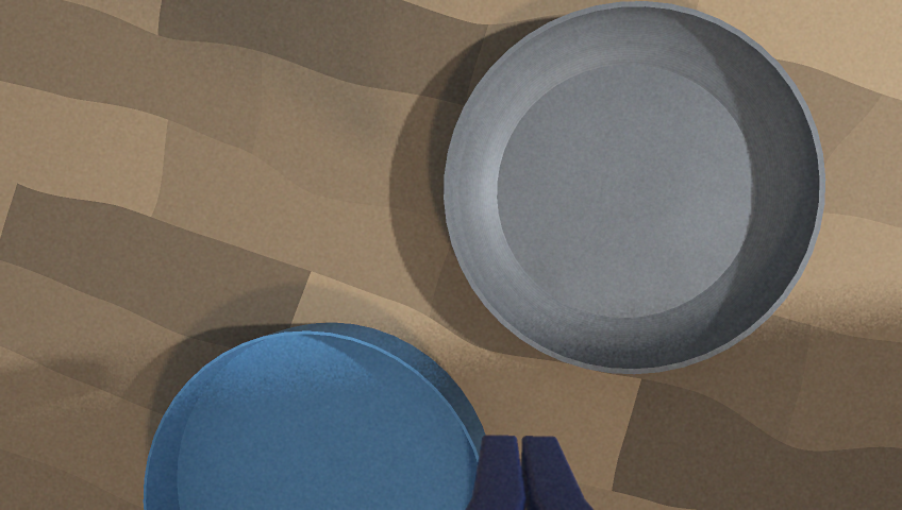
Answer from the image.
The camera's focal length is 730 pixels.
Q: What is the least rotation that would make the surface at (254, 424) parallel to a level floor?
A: 0 degrees
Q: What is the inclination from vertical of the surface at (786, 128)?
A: 41 degrees
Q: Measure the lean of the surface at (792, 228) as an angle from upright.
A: 40 degrees
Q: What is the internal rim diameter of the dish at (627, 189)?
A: 130 mm
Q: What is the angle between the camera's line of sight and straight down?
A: 9 degrees
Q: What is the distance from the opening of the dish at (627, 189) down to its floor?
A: 19 mm
